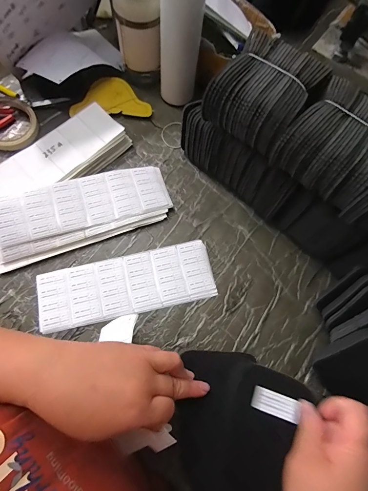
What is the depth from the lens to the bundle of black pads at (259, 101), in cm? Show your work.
Edge pixels: (299, 49), (228, 132)
Physical span across the view ~ 14.7 cm
Apparent span = sqrt((299 - 228)**2 + (132 - 49)**2) = 109 px
Focal length ~ 270 px
Depth = focal length * physical span / apparent span = 270 * 14.7 / 109 = 36.4 cm
